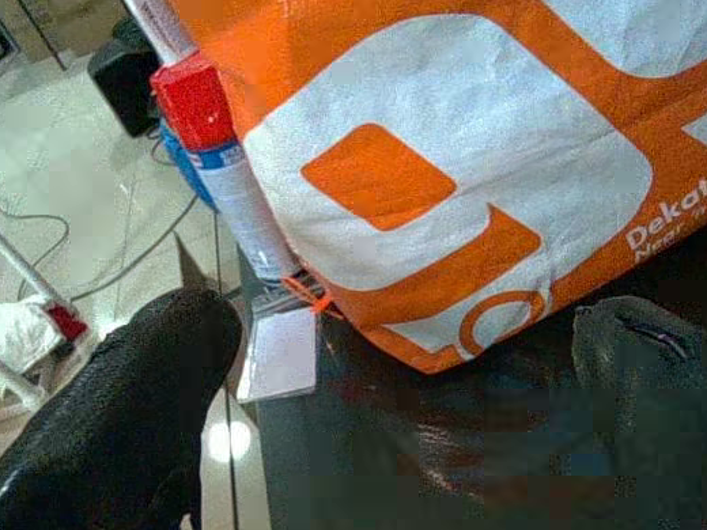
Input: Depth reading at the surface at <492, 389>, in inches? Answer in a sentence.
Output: I'd estimate 13.4 inches.
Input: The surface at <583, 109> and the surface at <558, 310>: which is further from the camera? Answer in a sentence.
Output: The surface at <558, 310> sits farther back.
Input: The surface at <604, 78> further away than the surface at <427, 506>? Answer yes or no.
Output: No
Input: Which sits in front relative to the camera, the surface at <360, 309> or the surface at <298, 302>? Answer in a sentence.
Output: The closer one is the surface at <360, 309>.
